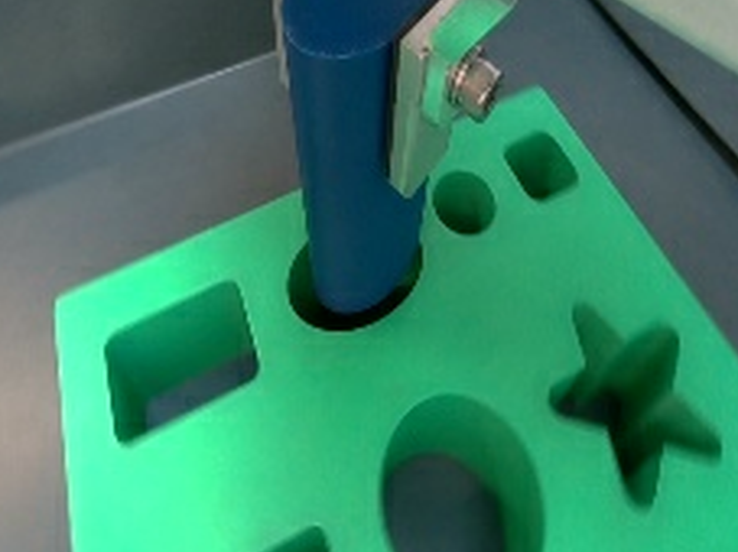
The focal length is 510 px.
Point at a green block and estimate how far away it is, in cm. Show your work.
Location: (544, 342)
Endpoints: (60, 360), (736, 360)
Apparent size = 736 - 60 = 676 px
Actual size ~ 24.8 cm
Distance = focal length * actual size / apparent size = 510 * 24.8 / 676 = 18.7 cm
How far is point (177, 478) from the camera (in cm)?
16.8
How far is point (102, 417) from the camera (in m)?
0.18
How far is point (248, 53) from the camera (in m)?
0.33
